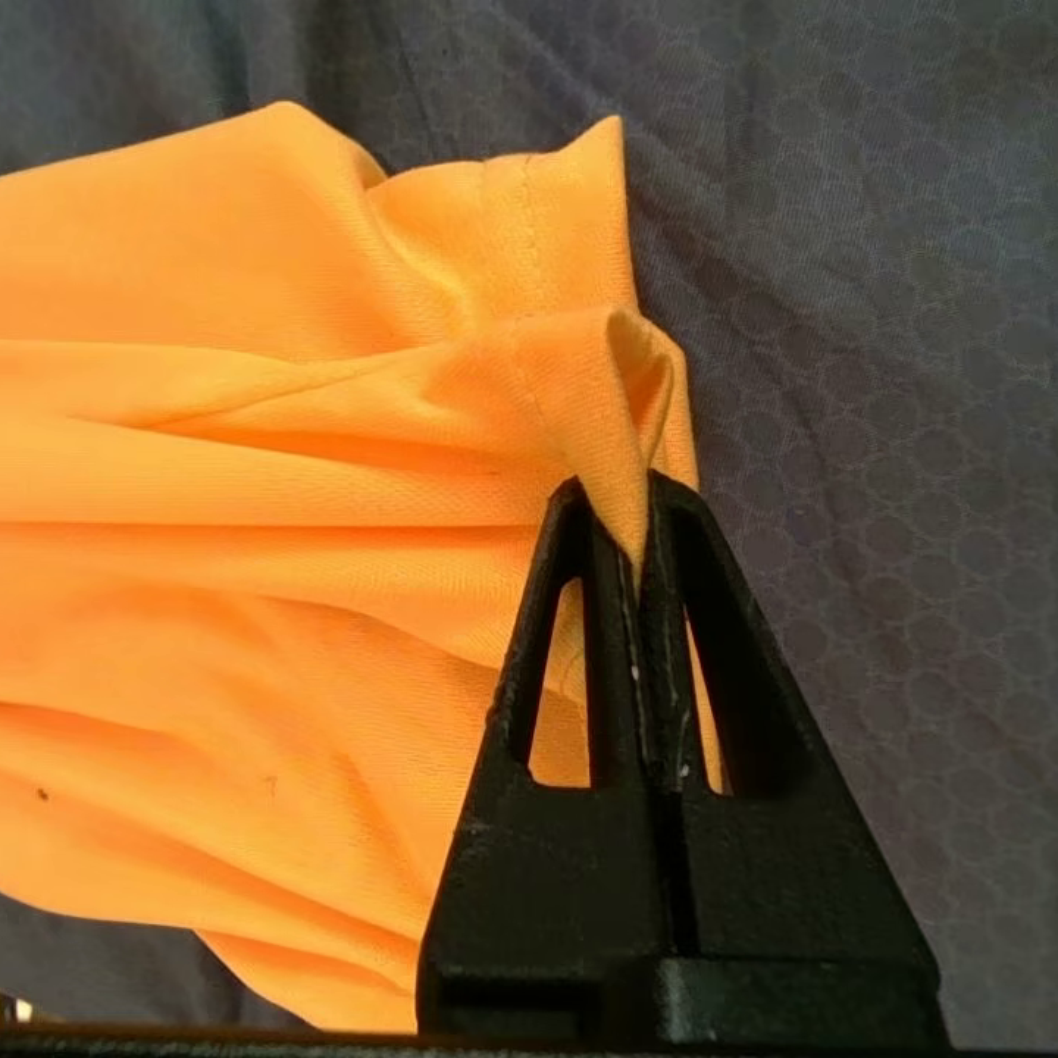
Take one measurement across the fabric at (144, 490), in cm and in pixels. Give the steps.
Actual size ≈ 14.6 cm
Edges: (144, 146), (144, 920)
Size in the image = 920 - 146 = 774 px
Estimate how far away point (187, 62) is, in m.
0.18
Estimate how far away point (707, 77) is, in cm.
14.9
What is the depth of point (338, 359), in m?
0.15
